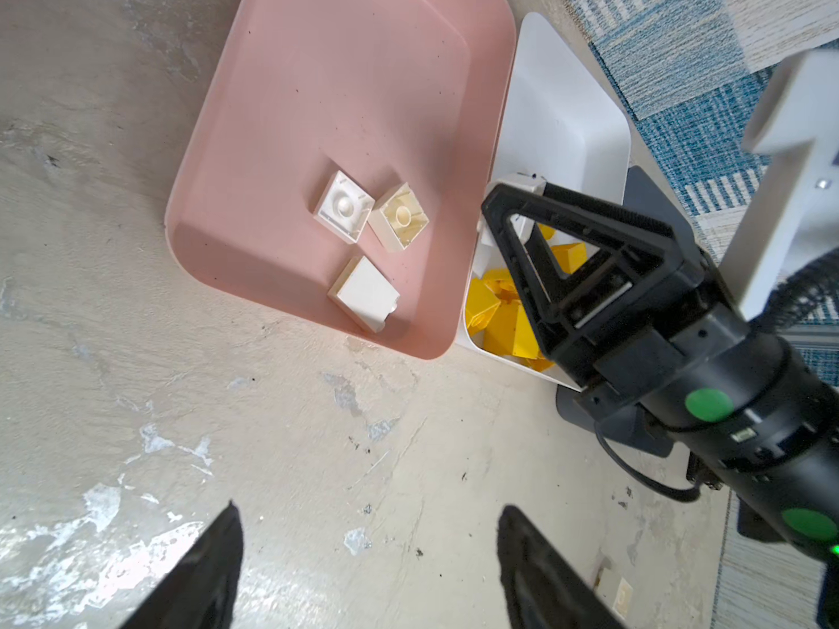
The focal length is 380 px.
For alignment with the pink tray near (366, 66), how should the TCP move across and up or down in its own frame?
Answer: Right 0.2 centimetres, up 10.8 centimetres
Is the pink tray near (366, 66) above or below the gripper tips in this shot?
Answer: Above
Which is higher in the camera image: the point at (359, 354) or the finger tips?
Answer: The point at (359, 354)
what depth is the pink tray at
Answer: 27.2 centimetres
